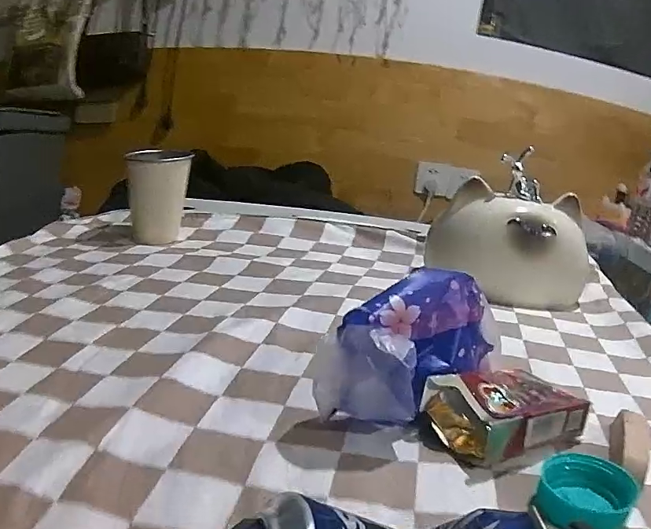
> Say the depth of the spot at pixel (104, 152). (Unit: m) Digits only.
1.636
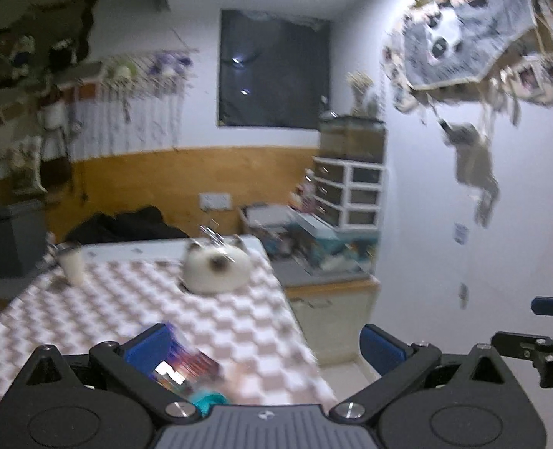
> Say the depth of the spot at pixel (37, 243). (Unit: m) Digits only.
1.235
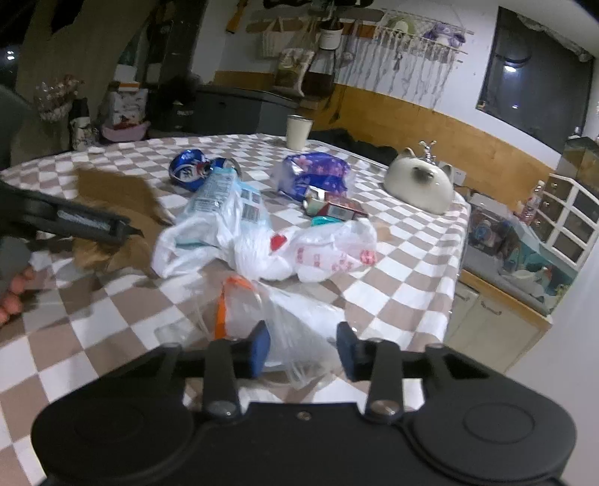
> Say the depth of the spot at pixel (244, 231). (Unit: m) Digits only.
0.236
